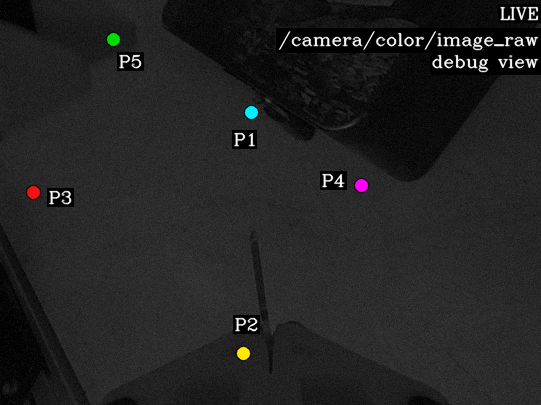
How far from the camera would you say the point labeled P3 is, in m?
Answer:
0.49 meters.
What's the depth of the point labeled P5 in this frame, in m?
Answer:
0.24 meters.
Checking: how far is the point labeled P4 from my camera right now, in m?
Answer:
0.24 meters.
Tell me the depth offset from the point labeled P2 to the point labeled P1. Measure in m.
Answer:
0.22 meters.
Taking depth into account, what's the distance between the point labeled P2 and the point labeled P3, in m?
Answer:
0.48 meters.
